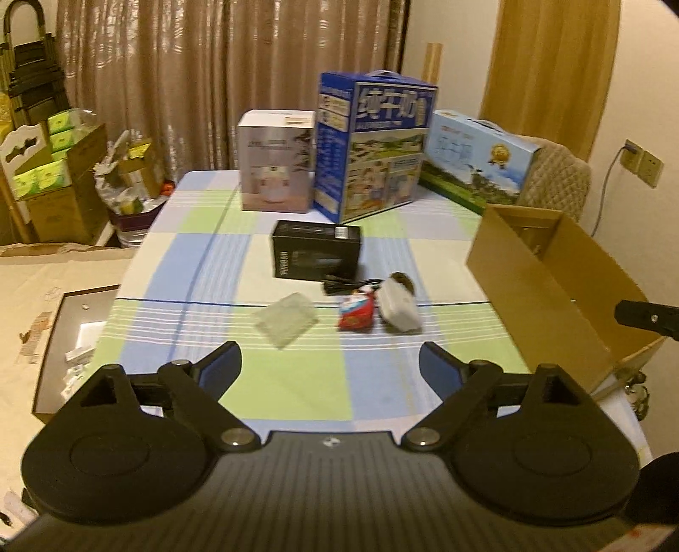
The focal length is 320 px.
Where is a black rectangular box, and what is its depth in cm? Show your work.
Position in the image: (316, 253)
Endpoints: (271, 248), (360, 255)
Apparent size = √((360 - 271)² + (255 - 248)²) = 89 px
Actual size ≈ 12.6 cm
Distance = focal length × actual size / apparent size = 320 × 12.6 / 89 = 45.3 cm
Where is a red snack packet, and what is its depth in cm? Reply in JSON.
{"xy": [355, 312], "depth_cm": 39.6}
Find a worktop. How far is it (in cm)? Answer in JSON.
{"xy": [212, 238], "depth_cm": 53.9}
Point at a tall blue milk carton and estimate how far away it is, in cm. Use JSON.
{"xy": [374, 145], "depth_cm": 52.9}
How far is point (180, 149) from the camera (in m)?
1.465
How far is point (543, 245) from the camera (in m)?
0.546
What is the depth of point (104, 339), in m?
0.350
